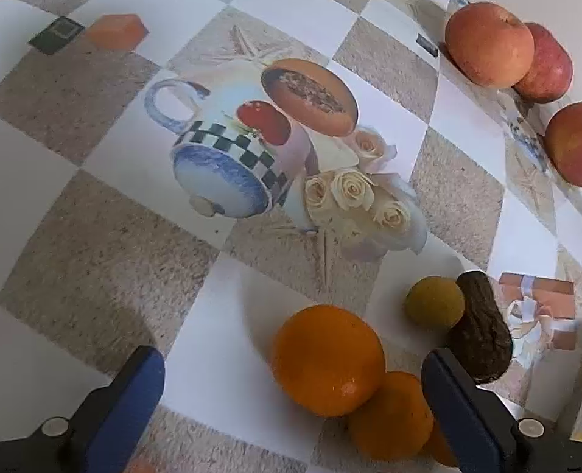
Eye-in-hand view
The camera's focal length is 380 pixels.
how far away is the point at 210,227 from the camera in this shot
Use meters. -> 0.141 m
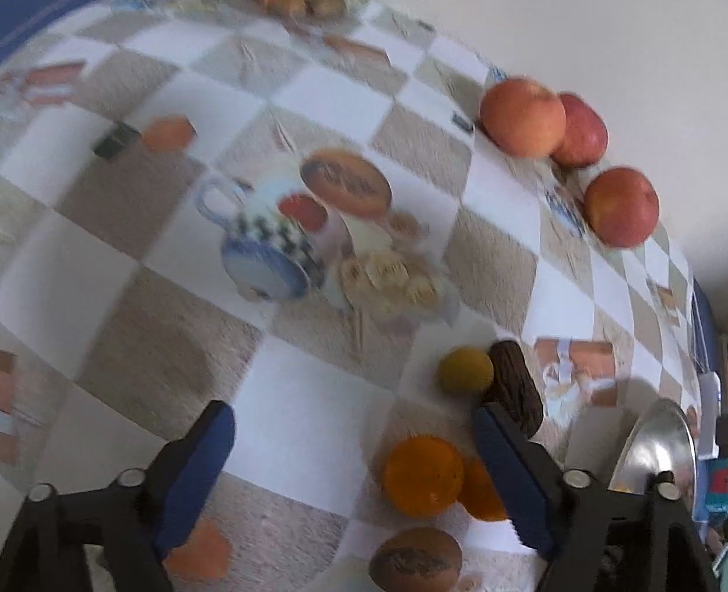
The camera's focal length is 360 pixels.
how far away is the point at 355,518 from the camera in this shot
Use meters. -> 0.133 m
